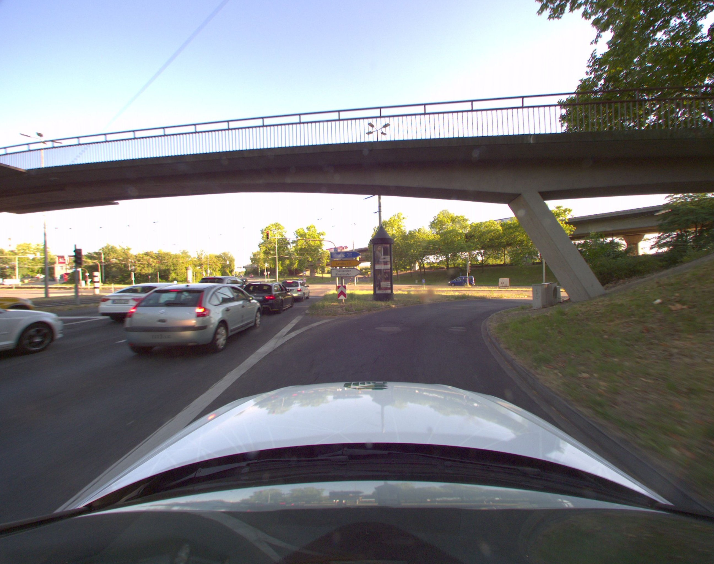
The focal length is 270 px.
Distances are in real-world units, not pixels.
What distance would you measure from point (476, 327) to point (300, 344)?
614 centimetres

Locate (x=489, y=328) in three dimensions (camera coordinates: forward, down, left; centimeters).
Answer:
(842, 149, -401)

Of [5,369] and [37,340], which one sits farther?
[37,340]

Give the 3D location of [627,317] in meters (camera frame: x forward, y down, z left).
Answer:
(6.19, 0.84, -6.15)

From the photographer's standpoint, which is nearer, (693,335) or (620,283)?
(693,335)

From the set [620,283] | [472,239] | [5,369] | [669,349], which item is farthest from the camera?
[472,239]

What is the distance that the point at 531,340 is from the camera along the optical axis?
235 inches

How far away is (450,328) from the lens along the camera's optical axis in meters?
9.15

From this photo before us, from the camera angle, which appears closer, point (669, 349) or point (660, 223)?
point (669, 349)

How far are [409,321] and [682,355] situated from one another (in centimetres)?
722

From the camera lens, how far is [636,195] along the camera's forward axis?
9937mm

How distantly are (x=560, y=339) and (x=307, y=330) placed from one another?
6.51m

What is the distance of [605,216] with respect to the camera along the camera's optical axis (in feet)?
191

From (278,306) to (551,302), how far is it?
12781 mm

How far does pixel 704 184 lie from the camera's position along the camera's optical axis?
874cm

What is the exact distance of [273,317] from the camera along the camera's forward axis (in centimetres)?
1113

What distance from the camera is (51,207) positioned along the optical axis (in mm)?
17292

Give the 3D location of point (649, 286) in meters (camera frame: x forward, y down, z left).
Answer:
(7.36, 0.17, -7.92)

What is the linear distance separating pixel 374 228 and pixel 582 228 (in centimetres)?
4983

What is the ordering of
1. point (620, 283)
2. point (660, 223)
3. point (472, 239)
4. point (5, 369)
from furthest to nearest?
1. point (472, 239)
2. point (660, 223)
3. point (620, 283)
4. point (5, 369)

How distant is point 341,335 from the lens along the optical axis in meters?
7.78

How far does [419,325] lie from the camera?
9856 mm

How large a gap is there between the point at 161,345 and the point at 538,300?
1363cm
